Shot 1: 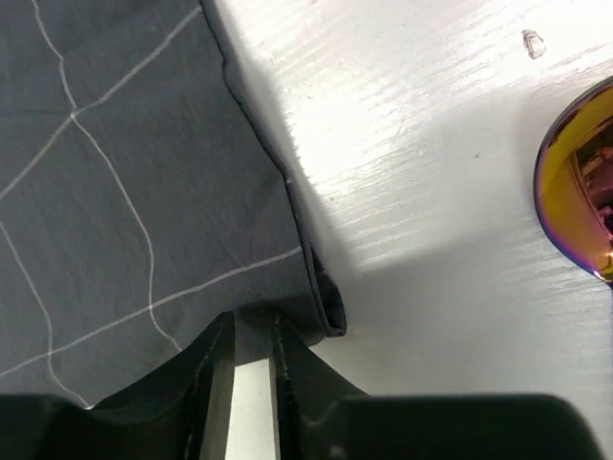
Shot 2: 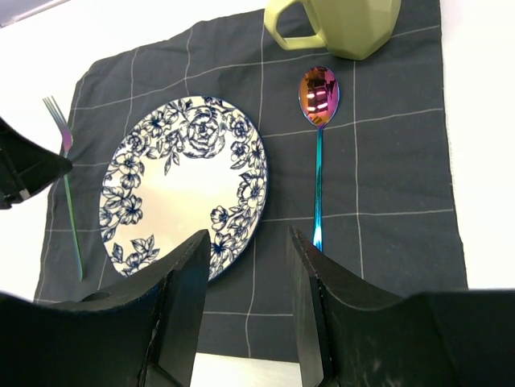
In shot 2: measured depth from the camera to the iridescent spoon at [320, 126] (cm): 30.6
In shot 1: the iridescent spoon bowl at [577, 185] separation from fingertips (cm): 10.0
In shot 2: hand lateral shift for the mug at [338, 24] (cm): right: 7.1
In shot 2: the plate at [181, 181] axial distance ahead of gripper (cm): 15.8
